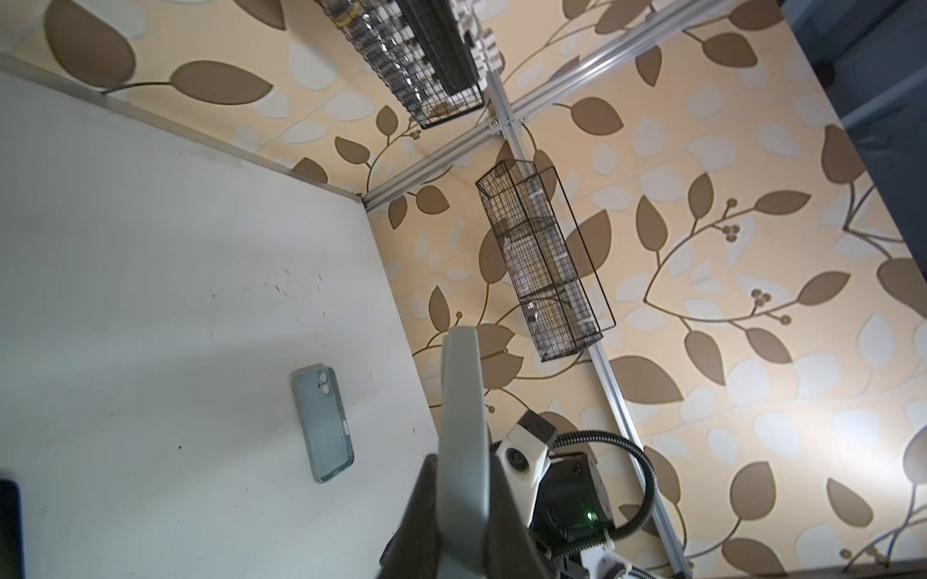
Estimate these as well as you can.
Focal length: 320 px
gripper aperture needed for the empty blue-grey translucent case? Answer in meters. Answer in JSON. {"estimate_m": 0.07}
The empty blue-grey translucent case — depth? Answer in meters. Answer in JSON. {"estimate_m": 0.49}
